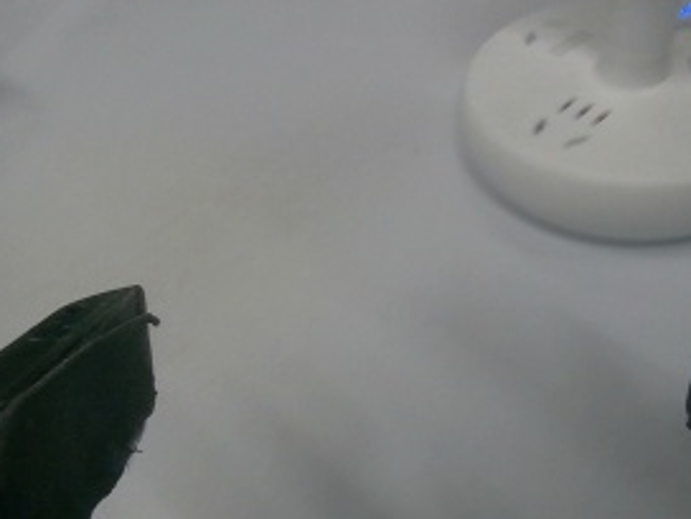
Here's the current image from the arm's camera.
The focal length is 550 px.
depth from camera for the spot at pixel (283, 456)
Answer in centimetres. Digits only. 15.6
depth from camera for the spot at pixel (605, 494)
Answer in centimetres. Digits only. 13.2
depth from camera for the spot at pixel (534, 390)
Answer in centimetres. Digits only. 15.3
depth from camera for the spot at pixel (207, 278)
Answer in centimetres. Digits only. 20.7
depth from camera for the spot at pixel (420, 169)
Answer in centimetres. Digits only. 22.2
